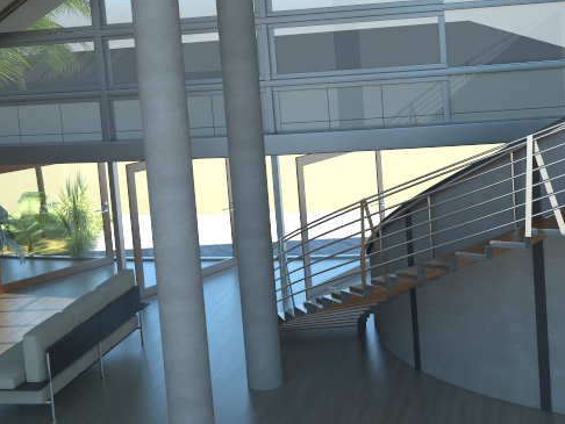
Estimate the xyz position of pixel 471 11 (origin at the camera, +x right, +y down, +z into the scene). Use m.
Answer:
(2.56, -2.72, 13.74)

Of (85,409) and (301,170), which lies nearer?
(85,409)

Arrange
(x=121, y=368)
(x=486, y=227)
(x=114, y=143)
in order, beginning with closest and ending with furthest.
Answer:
(x=486, y=227)
(x=121, y=368)
(x=114, y=143)

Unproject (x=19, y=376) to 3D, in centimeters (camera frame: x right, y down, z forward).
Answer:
(-260, 162, 1041)

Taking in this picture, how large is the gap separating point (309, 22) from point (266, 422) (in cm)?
616

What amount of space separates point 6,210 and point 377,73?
6.18 m

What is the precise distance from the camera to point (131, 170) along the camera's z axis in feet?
48.4

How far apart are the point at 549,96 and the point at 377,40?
2454 millimetres

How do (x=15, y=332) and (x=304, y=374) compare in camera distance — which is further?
(x=15, y=332)

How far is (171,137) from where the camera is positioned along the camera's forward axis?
824 centimetres

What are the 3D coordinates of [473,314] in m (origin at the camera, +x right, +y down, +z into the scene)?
(1.88, 1.00, 10.23)

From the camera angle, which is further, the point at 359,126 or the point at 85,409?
the point at 359,126

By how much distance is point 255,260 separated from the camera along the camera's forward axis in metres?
10.7

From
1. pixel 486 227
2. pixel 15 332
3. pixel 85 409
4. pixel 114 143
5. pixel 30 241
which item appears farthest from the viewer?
pixel 30 241

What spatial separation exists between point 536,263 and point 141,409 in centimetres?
424

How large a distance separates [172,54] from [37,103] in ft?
26.2

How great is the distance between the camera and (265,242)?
10.7m

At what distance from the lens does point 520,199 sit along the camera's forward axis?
9.55 metres

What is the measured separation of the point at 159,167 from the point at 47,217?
28.7 feet

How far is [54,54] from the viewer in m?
15.4

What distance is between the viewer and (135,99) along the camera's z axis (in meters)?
15.0

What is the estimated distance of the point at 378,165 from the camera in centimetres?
1582

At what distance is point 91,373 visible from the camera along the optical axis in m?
12.0
